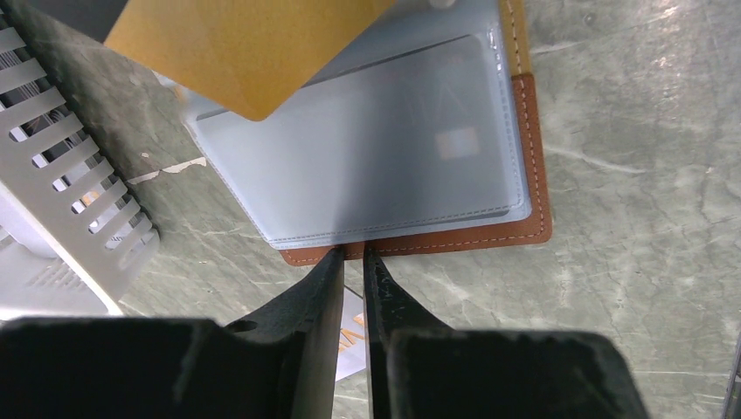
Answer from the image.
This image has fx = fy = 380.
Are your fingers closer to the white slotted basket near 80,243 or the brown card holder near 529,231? Weighing the white slotted basket near 80,243 against the brown card holder near 529,231, the one closer to the hand is the brown card holder.
